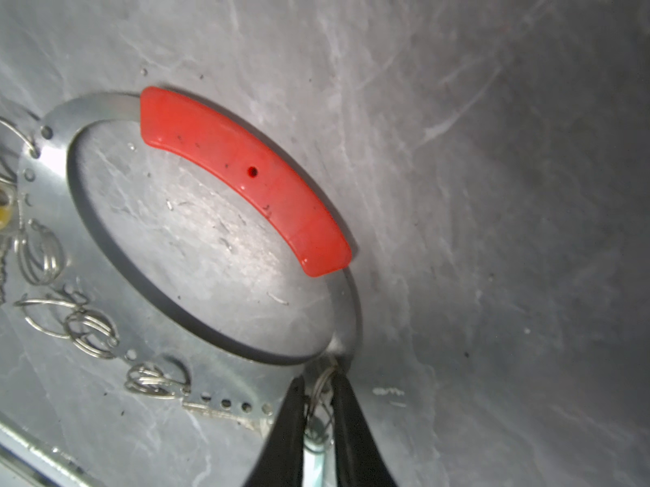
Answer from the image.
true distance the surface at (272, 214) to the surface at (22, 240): 3.9 in
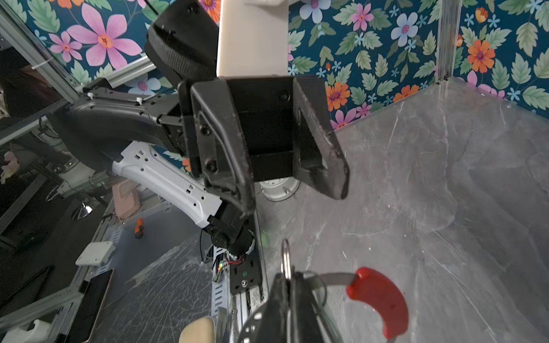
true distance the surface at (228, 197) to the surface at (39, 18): 26.6 in
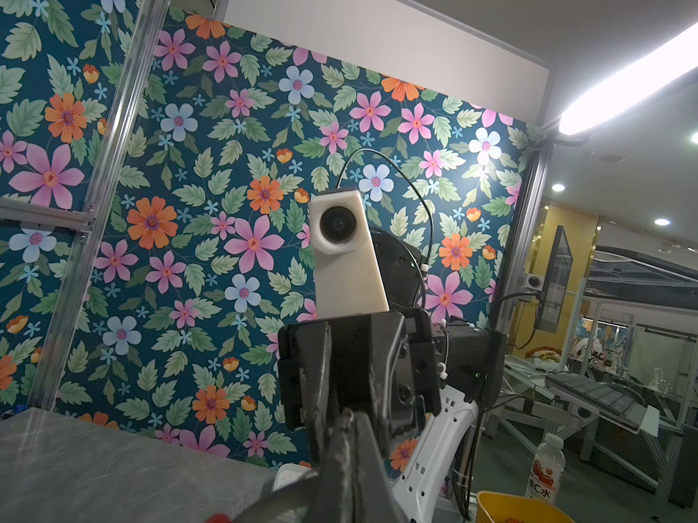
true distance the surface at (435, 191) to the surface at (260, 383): 25.2 in
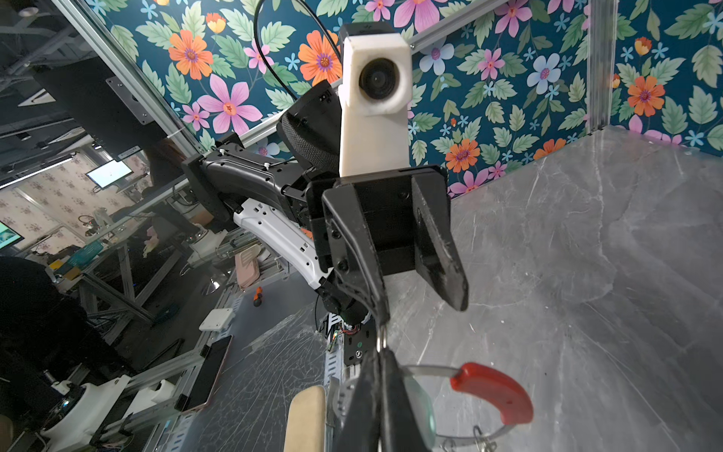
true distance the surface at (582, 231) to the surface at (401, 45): 21.4 in
